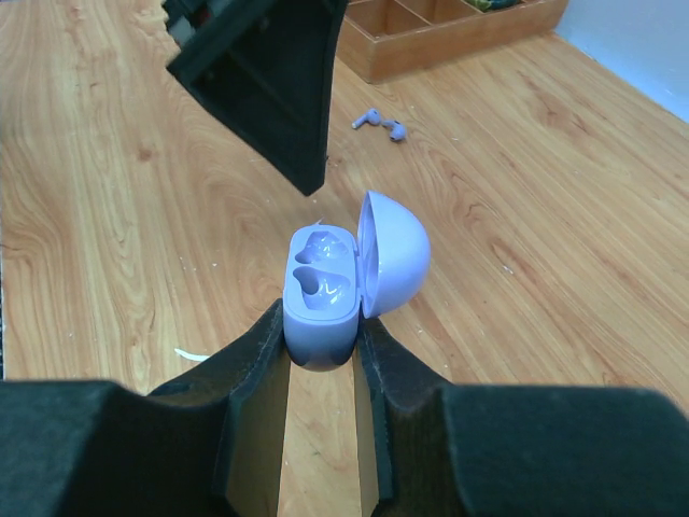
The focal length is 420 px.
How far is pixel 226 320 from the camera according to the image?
0.944 ft

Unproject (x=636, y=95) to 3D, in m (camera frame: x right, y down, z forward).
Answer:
(0.375, -0.204, 0.526)

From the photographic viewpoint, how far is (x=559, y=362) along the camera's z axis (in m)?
0.29

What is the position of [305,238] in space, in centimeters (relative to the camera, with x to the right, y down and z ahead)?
(-1.1, -0.5, 13.1)

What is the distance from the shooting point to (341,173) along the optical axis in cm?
38.7

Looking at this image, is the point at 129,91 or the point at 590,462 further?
the point at 129,91

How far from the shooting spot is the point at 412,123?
44.4 centimetres

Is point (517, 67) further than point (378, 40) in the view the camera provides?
Yes

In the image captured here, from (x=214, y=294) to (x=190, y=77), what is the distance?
0.564ft

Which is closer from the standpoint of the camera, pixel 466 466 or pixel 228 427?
pixel 466 466

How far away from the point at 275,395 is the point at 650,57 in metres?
0.67

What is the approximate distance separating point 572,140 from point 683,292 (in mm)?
195

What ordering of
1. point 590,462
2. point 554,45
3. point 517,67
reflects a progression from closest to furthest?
point 590,462 < point 517,67 < point 554,45

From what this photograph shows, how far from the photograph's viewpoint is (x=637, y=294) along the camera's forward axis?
33.5cm

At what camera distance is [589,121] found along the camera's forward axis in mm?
480

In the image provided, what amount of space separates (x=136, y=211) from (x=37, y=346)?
122mm

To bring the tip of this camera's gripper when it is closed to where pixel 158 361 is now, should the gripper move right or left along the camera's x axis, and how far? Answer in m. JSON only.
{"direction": "left", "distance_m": 0.110}

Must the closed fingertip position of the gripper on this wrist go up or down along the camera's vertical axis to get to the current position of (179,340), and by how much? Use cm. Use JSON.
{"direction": "down", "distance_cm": 3.7}

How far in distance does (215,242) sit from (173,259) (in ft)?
0.11

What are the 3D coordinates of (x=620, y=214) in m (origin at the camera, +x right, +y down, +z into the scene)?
(0.262, -0.038, 0.389)

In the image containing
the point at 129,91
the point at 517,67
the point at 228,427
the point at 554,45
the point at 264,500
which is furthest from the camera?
the point at 554,45

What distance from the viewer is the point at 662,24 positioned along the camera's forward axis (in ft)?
1.68

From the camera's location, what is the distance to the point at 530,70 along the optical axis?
21.19 inches

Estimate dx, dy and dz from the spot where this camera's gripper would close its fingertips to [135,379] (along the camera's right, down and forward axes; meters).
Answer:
(-0.121, 0.057, 0.108)

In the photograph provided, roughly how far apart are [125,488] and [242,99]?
166 mm

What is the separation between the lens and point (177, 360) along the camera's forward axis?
0.27 m

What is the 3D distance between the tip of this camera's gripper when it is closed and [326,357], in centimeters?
3.9
